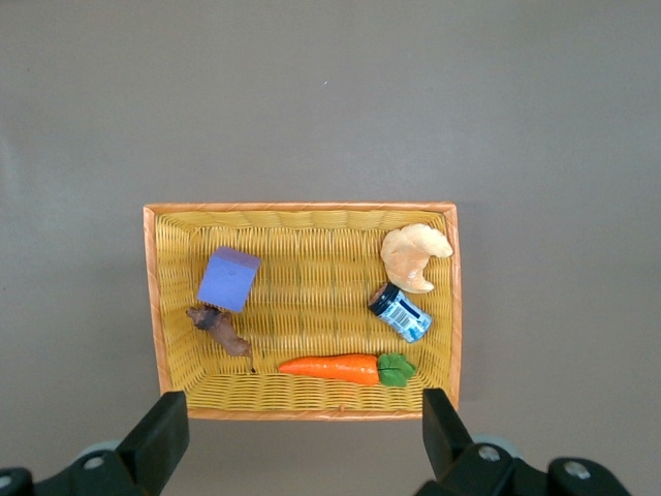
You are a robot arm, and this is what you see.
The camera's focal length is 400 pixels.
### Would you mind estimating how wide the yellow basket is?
Approximately 39.4 cm

